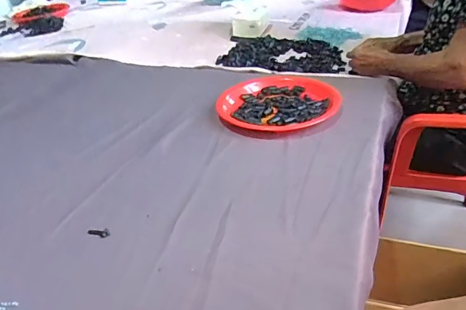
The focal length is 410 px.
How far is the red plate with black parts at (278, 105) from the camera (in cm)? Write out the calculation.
Edge pixels: (216, 101), (339, 109)
Actual span ≈ 27.2 cm
Apparent span = √((339 - 216)² + (109 - 101)²) = 123 px
Depth = focal length × actual span / apparent span = 410 × 27.2 / 123 = 90.7 cm
